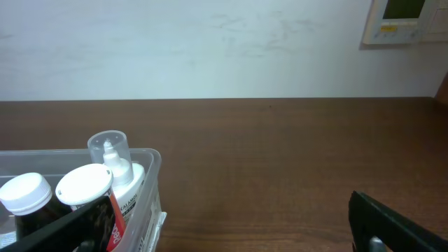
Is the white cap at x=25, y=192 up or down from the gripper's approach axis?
For pointing at the white cap at x=25, y=192, the required vertical shift in the gripper's own frame is down.
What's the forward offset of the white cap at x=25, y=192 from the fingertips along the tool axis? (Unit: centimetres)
Moving straight along its axis, the tool tip reaches the level of the white cap at x=25, y=192 after 6.8 cm.
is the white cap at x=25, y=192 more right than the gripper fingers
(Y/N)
N
